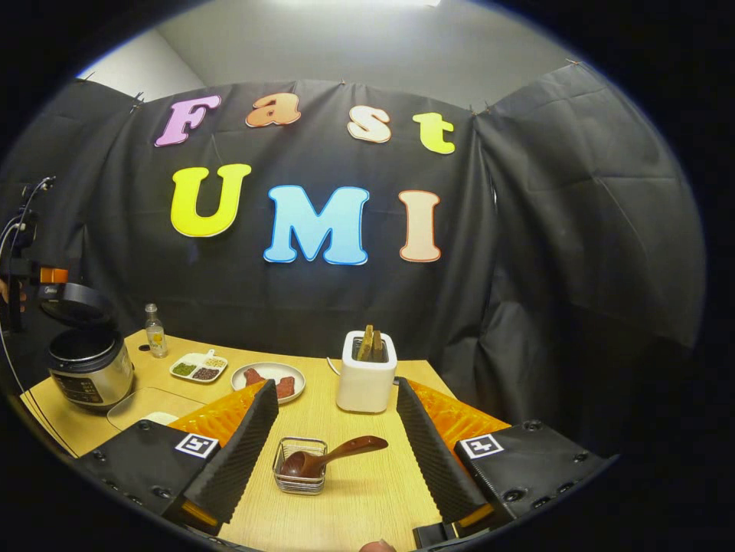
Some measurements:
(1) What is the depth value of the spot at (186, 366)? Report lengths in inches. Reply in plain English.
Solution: Measured from the camera, the spot at (186, 366) is 20.5in away.
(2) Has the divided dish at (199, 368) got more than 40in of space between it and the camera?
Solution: No
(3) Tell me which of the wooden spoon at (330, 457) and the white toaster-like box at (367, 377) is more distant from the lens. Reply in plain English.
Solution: Of the two, the wooden spoon at (330, 457) and the white toaster-like box at (367, 377), the farther is the white toaster-like box.
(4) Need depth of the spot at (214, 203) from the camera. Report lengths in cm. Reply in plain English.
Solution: From where the picture was taken, the spot at (214, 203) is about 70.3cm away.
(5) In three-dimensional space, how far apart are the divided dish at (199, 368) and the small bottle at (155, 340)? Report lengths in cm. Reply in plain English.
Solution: The distance from the divided dish at (199, 368) to the small bottle at (155, 340) is 18.2cm.
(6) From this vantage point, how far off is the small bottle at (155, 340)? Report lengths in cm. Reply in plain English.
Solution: The z-distance from the camera to the small bottle at (155, 340) is 50.9cm.
